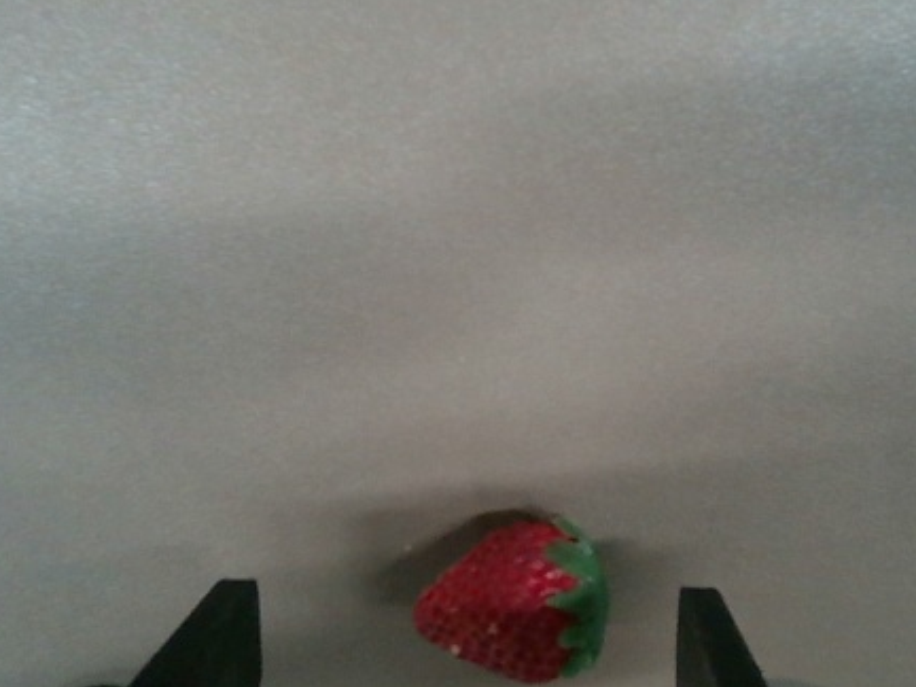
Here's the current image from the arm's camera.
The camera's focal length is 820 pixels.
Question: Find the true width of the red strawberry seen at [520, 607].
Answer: 3.1cm wide.

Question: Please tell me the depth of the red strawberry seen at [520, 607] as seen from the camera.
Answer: It's 14.8cm away.

